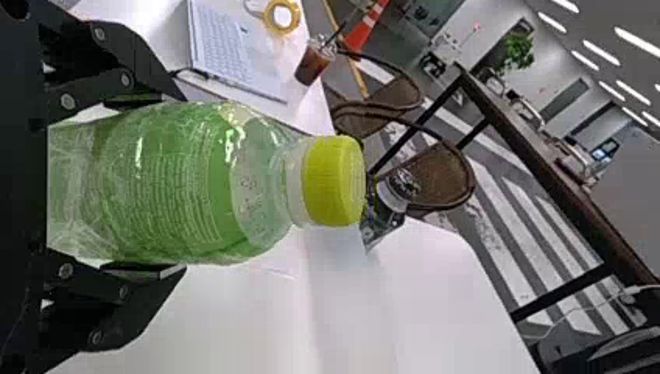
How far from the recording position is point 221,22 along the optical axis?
912 mm

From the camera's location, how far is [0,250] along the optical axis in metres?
0.093

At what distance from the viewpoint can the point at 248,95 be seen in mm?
776

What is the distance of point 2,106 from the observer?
0.093 meters

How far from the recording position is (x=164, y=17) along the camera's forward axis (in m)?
0.807

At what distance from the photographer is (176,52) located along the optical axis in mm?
745

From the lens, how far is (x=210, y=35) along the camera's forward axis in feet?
2.720

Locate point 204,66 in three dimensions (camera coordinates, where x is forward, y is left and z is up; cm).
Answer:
(72.6, 27.2, 25.9)

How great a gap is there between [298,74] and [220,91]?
12.60 inches

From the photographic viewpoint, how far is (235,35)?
914mm

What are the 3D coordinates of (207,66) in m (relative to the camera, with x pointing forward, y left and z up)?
(0.736, 0.269, 0.263)

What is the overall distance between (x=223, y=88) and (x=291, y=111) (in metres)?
0.177

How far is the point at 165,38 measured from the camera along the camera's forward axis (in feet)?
2.492

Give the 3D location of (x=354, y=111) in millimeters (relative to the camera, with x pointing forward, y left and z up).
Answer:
(1471, -104, 324)
